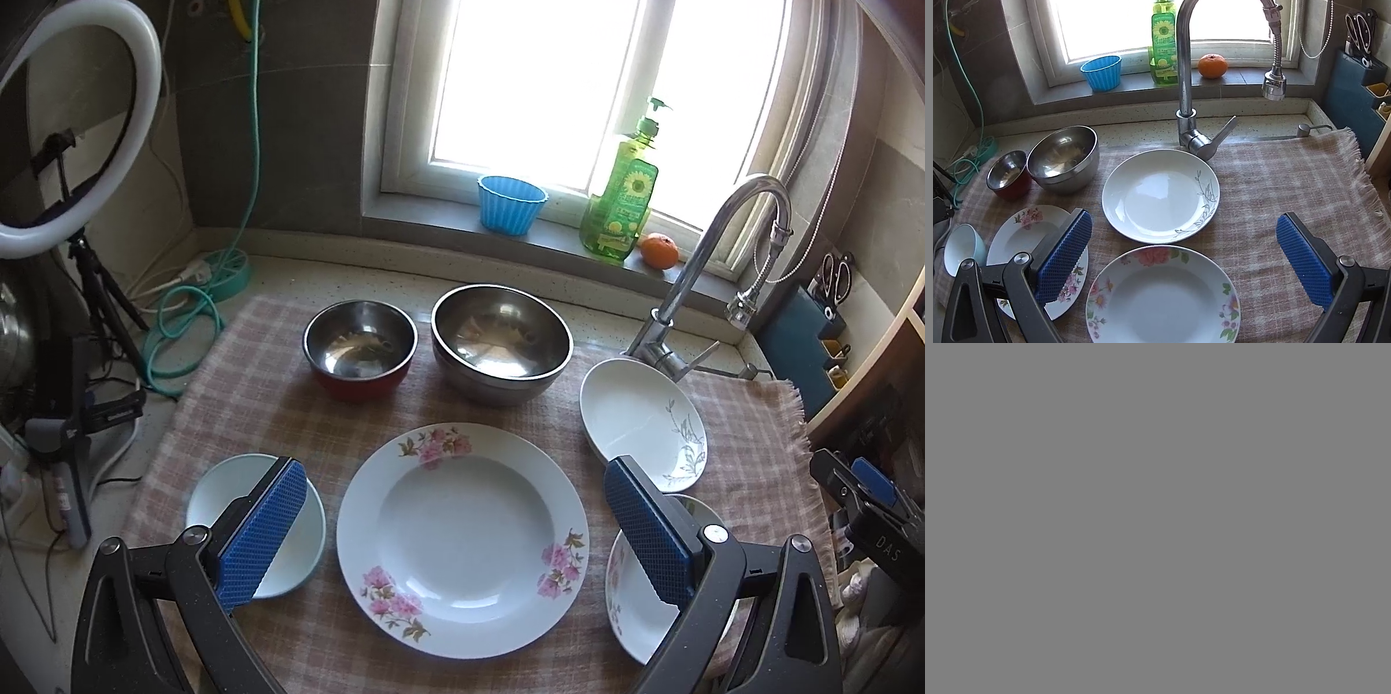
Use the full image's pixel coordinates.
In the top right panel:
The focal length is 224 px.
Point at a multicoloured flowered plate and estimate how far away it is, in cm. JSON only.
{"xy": [1163, 312], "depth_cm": 22.3}
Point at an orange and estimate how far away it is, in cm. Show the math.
Position in the image: (1212, 65)
Edge pixels: (1196, 66), (1228, 66)
Size in the image = 1228 - 1196 = 32 px
Real size ≈ 7.7 cm
Distance from the camera = focal length · real size / size in the image = 224 · 7.7 / 32 = 53.9 cm
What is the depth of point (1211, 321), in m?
0.202
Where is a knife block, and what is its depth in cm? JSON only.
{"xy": [1359, 79], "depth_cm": 36.5}
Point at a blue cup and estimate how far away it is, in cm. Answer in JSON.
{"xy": [1102, 72], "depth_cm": 49.6}
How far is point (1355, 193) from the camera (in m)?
0.322
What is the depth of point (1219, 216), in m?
0.324
